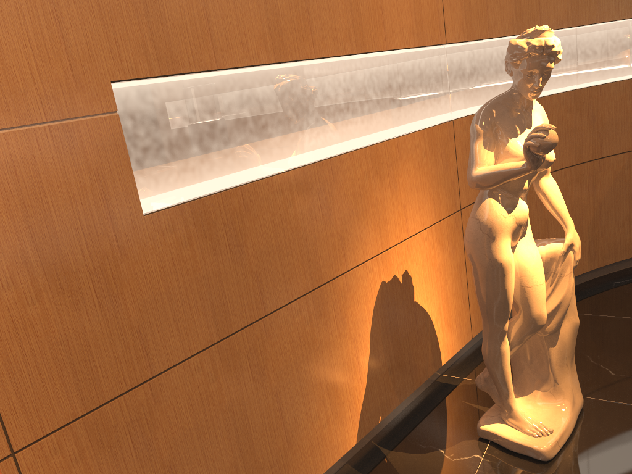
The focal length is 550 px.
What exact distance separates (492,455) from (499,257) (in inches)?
37.8

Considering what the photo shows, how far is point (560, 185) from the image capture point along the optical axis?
3811 mm

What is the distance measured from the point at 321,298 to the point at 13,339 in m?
1.21

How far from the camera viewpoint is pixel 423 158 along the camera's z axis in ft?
9.32

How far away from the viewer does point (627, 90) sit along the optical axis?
388 cm

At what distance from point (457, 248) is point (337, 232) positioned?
1.07 metres

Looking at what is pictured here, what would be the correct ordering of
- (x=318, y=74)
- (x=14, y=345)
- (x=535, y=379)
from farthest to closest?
(x=535, y=379), (x=318, y=74), (x=14, y=345)

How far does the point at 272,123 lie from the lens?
6.79ft

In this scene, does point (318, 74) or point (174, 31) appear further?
point (318, 74)

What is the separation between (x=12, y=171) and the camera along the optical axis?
1420 millimetres

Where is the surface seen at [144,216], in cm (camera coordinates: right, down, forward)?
(-53, -6, 171)

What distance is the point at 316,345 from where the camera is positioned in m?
2.33

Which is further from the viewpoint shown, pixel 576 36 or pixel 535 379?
pixel 576 36

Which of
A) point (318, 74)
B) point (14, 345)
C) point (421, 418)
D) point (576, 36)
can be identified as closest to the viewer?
point (14, 345)

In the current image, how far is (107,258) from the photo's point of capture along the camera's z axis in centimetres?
163

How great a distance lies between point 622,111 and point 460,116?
1.60 m

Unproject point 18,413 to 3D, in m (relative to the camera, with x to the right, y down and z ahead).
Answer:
(-0.80, 0.47, 1.47)

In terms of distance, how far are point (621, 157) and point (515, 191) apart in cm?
225

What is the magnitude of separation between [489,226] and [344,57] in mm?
938

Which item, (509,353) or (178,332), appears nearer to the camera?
(178,332)

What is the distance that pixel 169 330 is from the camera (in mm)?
1798

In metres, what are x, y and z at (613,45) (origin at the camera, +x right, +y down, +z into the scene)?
(2.05, -1.32, 3.78)

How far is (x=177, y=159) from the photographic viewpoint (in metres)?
1.78
